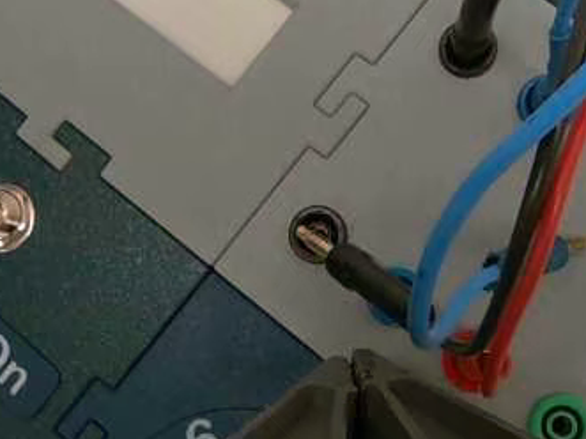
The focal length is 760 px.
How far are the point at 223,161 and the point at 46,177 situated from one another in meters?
0.045

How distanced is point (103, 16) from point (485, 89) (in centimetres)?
9.7

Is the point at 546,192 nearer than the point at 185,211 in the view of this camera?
Yes

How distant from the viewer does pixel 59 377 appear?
17.9 cm

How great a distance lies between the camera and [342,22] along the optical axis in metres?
0.184

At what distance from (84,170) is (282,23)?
61 millimetres

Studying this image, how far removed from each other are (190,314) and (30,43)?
0.081 meters

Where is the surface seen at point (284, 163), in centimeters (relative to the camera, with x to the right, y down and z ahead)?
(-0.2, -1.3, 18.0)

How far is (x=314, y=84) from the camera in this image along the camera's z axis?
182mm

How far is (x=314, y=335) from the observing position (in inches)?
6.79

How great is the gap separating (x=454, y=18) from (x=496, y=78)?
0.059 ft

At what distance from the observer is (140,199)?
0.602ft

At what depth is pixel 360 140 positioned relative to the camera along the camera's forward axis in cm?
17.8

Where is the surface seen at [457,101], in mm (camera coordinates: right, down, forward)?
(39, -28, 176)

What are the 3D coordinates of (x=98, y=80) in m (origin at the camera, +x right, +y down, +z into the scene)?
(-0.049, -0.035, 0.190)

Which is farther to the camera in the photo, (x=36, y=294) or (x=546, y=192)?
(x=36, y=294)

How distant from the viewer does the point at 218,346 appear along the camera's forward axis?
175 millimetres

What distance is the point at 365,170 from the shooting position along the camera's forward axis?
177 millimetres

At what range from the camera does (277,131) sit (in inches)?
7.15

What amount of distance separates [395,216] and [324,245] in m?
0.018
